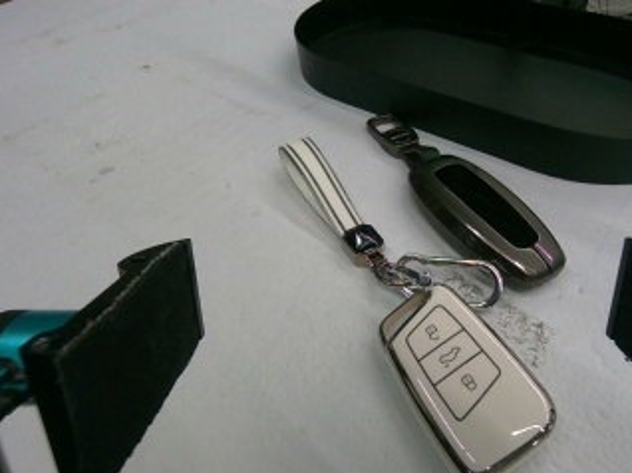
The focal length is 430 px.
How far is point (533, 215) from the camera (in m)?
0.194
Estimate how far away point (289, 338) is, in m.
0.178
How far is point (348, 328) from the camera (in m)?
0.180
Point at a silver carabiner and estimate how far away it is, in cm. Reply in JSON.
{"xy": [430, 261], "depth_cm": 18.8}
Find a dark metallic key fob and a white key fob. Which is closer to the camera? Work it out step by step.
Dark metallic key fob: at (479, 213), depth ≈ 20.1 cm
White key fob: at (479, 398), depth ≈ 13.8 cm
Compare the depths: 13.8 < 20.1
Answer: white key fob
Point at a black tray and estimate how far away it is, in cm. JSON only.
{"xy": [587, 94], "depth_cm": 29.1}
